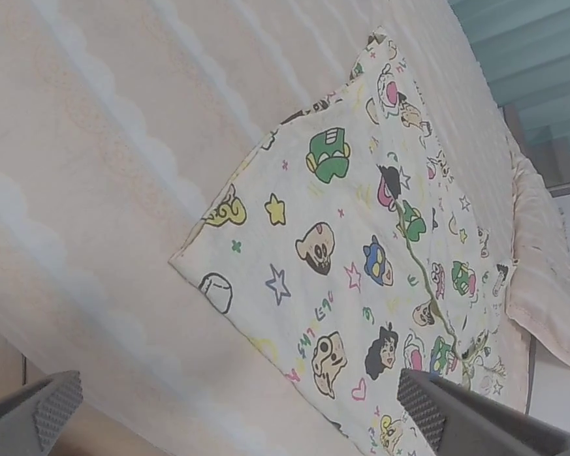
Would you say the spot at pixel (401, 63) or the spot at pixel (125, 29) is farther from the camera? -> The spot at pixel (401, 63)
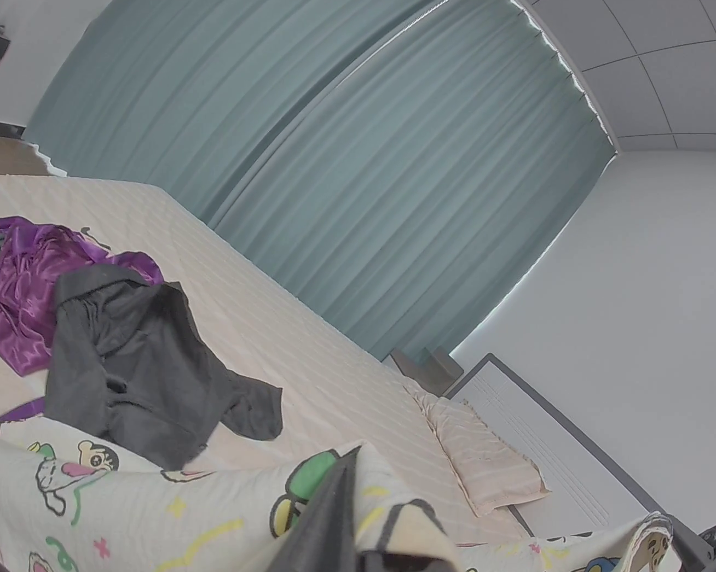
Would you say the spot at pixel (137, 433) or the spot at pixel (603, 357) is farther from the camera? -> The spot at pixel (603, 357)
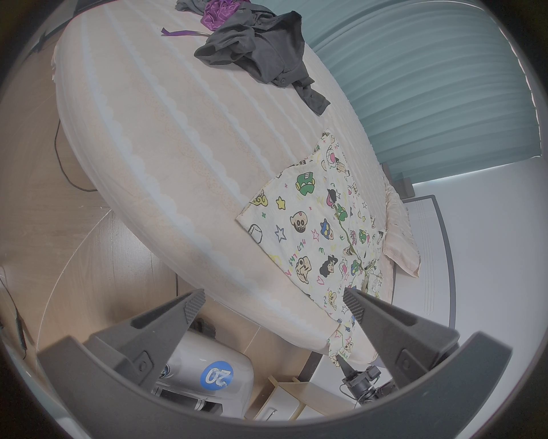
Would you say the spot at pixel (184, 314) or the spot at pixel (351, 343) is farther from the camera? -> The spot at pixel (351, 343)
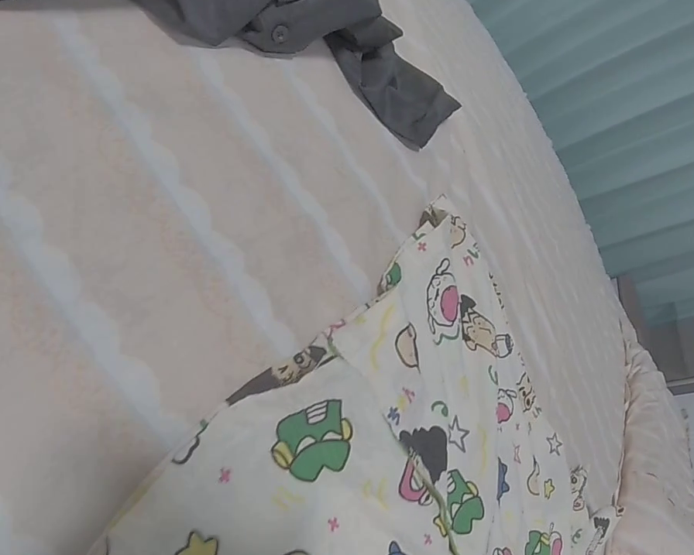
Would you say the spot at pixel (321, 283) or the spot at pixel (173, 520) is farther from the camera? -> The spot at pixel (321, 283)
